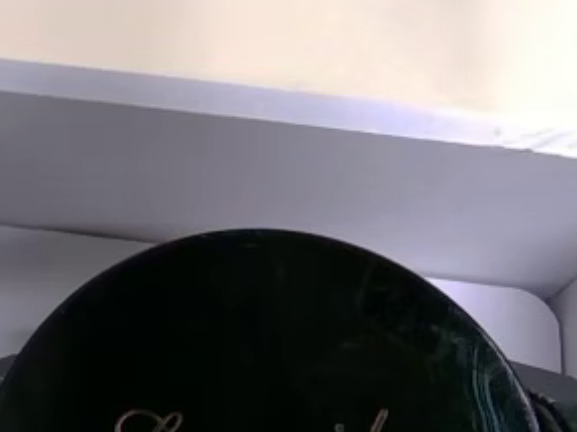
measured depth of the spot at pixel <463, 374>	7.4 centimetres
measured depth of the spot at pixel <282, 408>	7.0 centimetres
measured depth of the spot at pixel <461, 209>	11.7 centimetres
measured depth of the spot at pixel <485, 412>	7.3 centimetres
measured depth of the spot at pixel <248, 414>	6.9 centimetres
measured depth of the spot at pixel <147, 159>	10.7 centimetres
